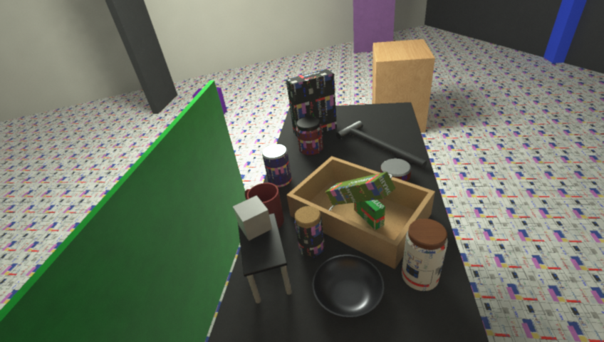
* **closer: point (x=248, y=184) or the hammer @ (x=380, y=144):** The hammer @ (x=380, y=144).
* **depth order the jar @ (x=309, y=135) vs point (x=73, y=209) - farther:** Point (x=73, y=209).
* **camera range to the can @ (x=277, y=165):** 0.92 meters.
* **depth excess of point (x=31, y=221) over point (x=522, y=339):** 0.84 meters.
* **further back: point (x=336, y=195) or point (x=563, y=127):** Point (x=563, y=127).
